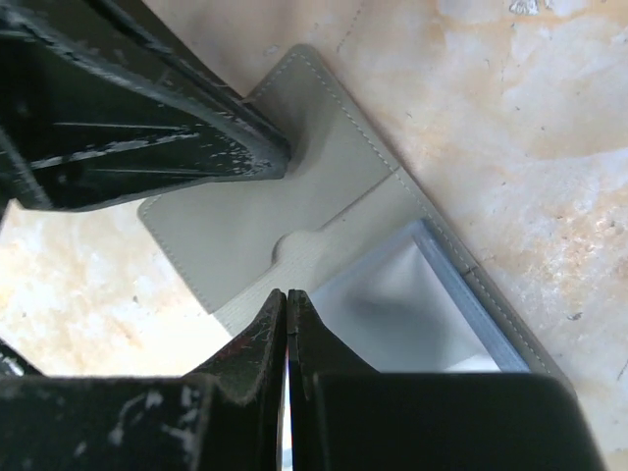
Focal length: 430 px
Operator: Does the spot at column 606, row 418 fall at a range of less than 30 centimetres from the camera? True or false?
Robot: true
Operator: How far into the scene is the spot at column 581, row 369, counting from the camera?
Robot: 14.5 centimetres
Operator: Please verify whether the lens is less than 30 centimetres from the spot at column 369, row 81. True or false?
Robot: true
Operator: In terms of distance to the camera, which is greater: the spot at column 434, row 320 or the spot at column 158, row 140?
Robot: the spot at column 434, row 320
Operator: i need the depth for the spot at column 488, row 187
Robot: 14.4 centimetres
Operator: Compute the depth of the spot at column 479, row 337 in camera coordinates.
Robot: 15.1 centimetres
